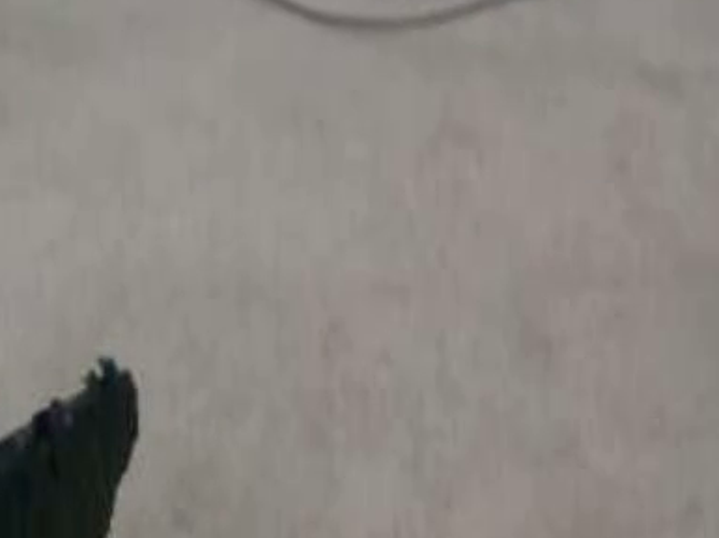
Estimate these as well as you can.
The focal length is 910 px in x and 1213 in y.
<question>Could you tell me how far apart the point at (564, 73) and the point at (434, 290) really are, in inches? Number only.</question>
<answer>17.7</answer>
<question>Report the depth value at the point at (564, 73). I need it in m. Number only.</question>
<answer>1.191</answer>
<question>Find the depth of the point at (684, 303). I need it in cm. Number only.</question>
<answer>82.6</answer>
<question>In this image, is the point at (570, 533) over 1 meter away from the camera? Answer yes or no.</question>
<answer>No</answer>
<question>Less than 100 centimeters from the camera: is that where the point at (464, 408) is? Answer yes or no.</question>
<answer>Yes</answer>
